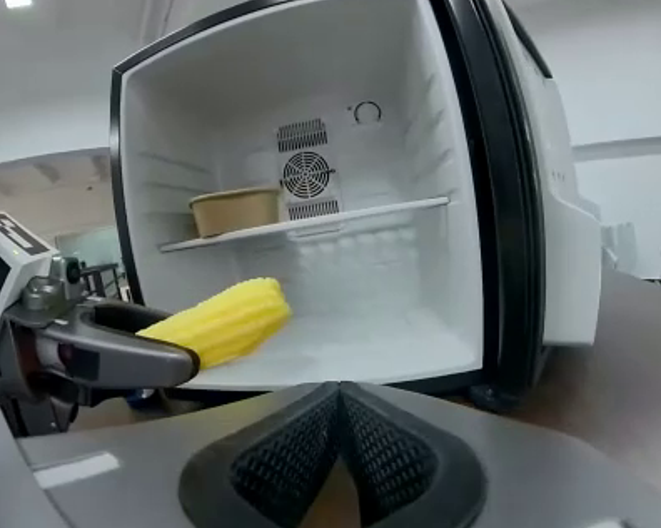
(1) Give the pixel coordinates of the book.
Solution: Can't see any book
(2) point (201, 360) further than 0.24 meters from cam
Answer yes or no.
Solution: No
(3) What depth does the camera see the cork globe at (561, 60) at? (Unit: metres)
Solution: No cork globe in view
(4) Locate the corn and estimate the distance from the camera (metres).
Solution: (224, 318), 0.168 meters
